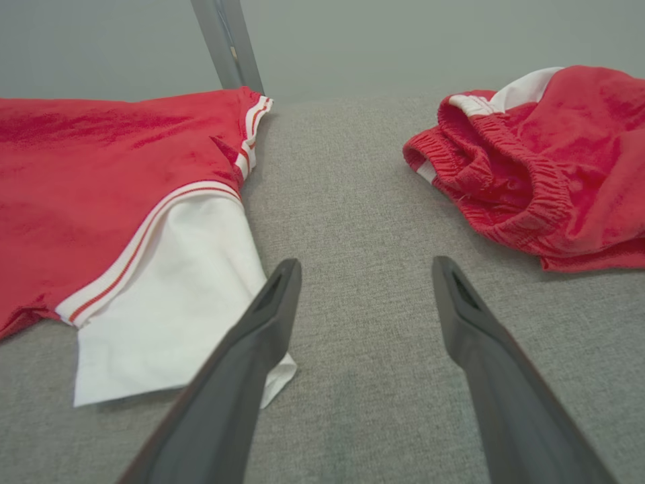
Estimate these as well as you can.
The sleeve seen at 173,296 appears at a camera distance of 17.2 cm.
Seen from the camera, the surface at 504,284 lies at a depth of 16.6 cm.
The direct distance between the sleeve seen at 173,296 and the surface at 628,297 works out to 23.0 cm.
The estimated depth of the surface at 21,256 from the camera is 21.8 cm.
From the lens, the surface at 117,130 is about 31.5 cm away.
